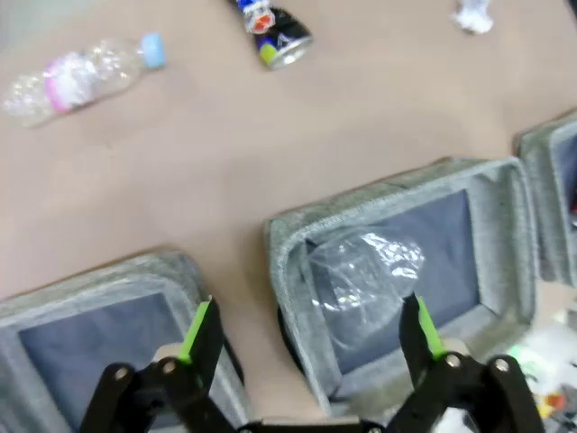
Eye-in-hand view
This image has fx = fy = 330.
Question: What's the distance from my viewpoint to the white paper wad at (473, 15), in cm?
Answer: 33.1 cm from the camera.

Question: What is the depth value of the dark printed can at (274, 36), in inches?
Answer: The depth is 10.2 in.

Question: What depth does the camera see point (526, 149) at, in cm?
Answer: I'd estimate 34.5 cm.

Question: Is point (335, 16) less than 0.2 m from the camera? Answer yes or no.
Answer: No.

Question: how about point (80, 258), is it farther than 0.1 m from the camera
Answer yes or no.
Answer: Yes.

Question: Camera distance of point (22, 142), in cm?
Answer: About 25.6 cm from the camera.

